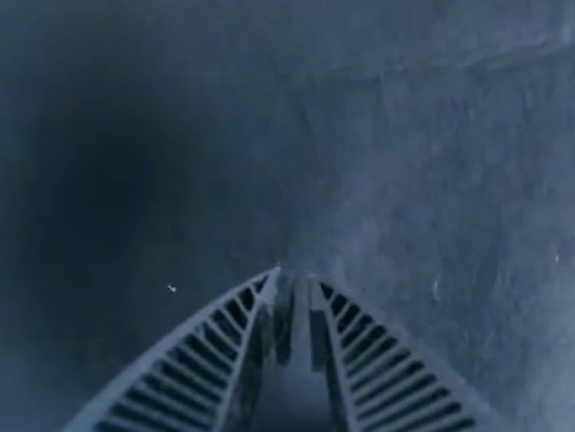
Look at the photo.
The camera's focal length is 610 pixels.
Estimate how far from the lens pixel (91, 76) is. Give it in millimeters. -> 331 mm
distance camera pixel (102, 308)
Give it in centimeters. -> 31.9 cm
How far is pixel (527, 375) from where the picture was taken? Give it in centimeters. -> 27.2 cm
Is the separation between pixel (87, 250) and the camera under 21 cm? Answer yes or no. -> no
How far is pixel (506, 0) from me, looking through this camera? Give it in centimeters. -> 28.5 cm
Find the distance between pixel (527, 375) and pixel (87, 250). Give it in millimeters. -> 225 mm
